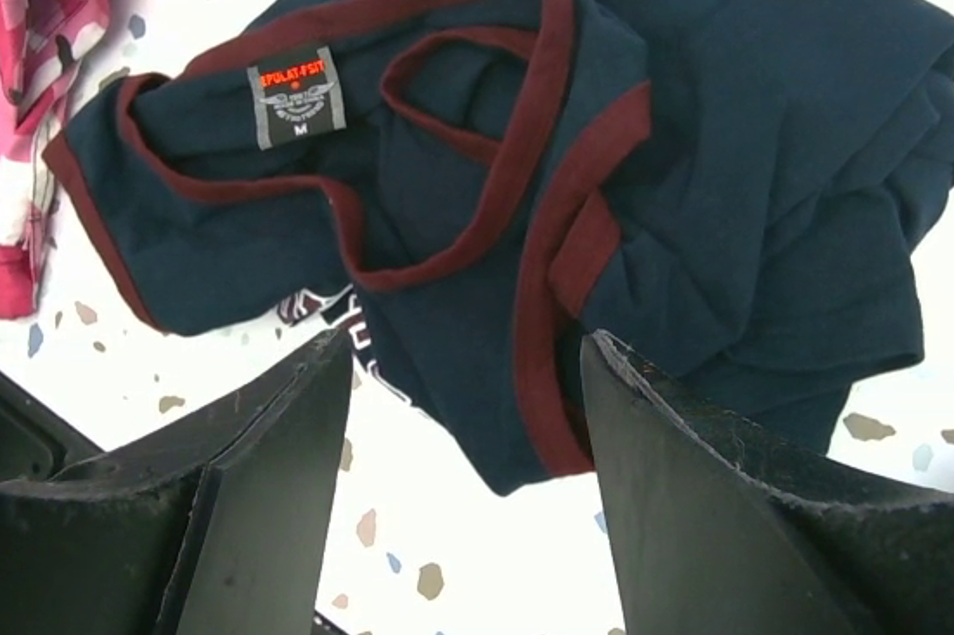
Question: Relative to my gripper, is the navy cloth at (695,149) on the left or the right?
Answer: right

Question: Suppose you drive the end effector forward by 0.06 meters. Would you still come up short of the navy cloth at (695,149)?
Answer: yes

